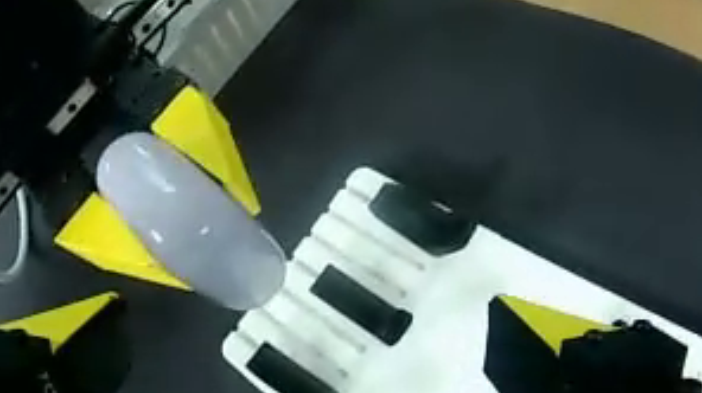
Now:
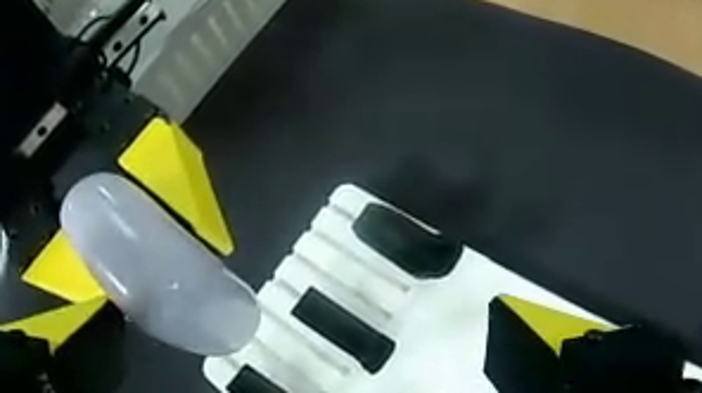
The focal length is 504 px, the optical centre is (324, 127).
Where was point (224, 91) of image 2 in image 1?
[241, 81]
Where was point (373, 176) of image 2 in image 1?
[388, 160]
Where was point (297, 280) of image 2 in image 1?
[315, 260]
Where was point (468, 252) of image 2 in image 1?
[481, 229]
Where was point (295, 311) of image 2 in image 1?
[313, 289]
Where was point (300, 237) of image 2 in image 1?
[317, 219]
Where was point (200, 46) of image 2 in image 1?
[218, 38]
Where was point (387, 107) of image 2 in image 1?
[401, 94]
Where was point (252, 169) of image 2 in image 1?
[270, 155]
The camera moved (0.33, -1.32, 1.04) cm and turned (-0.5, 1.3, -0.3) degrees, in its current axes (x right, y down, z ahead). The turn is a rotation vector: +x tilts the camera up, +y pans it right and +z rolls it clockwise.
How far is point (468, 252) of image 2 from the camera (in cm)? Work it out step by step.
In image 1: (481, 229)
Lens distortion: too large to triangulate
Estimated depth ≈ 27.7 cm
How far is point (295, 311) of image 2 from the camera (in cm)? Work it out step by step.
In image 1: (313, 289)
Lens distortion: too large to triangulate
Estimated depth ≈ 26.6 cm
